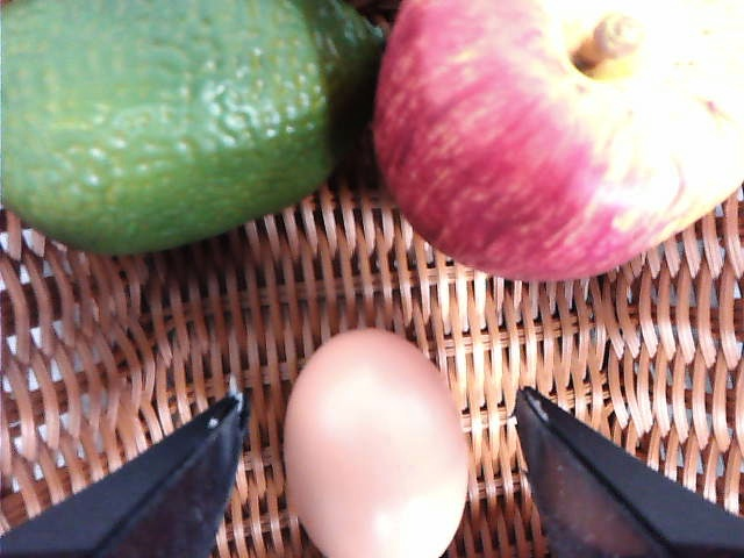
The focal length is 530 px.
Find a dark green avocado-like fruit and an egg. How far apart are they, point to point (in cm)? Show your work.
Dark green avocado-like fruit: pixel (166, 122), depth ≈ 9.1 cm
Egg: pixel (376, 444), depth ≈ 11.1 cm
Difference across the image ≈ 7.1 cm
Depth difference = 11.1 - 9.1 = 2.0 cm
Straight-line distance = √(difference across the image² + depth difference²) = √(7.1² + 2.0²) = 7.4 cm
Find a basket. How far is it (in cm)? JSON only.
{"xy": [122, 345], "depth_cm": 13.8}
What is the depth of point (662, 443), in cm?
14.4
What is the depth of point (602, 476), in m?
0.086
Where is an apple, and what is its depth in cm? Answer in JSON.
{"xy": [559, 134], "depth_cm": 7.6}
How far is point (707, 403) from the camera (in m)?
0.131
